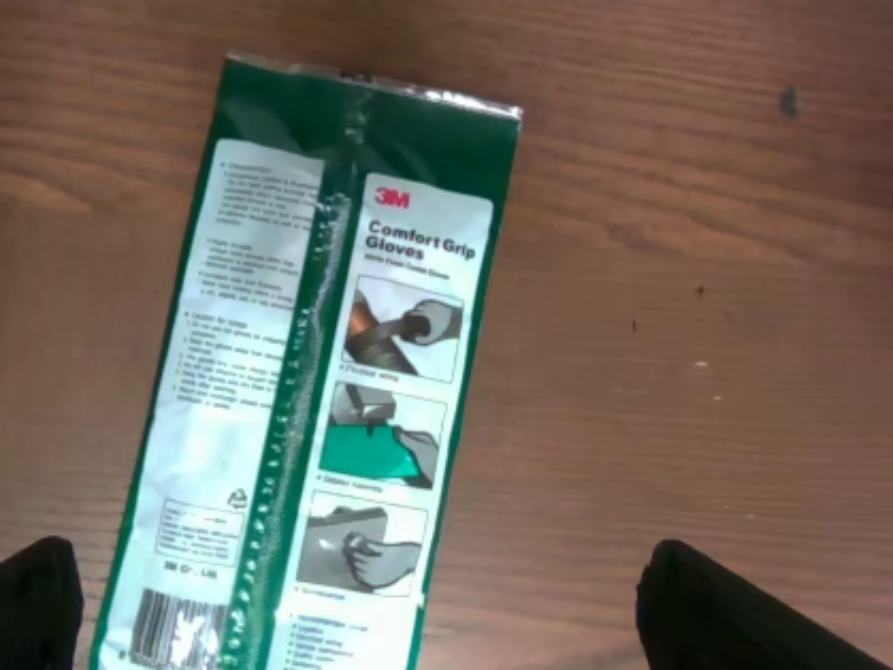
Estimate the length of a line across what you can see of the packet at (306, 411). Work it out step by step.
True size ≈ 13.9 cm
Edges: (156, 382), (457, 441)
Size in pixels = √((457 - 156)² + (441 - 382)²) = 307 px
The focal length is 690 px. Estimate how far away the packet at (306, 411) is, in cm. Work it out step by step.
Distance = focal length · true size / size in pixels = 690 · 13.9 / 307 = 31.2 cm
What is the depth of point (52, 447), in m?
0.307
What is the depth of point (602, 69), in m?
0.342
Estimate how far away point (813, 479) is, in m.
0.336
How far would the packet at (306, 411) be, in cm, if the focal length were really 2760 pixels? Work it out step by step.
Distance = focal length · true size / size in pixels = 2760 · 13.9 / 307 = 125.0 cm
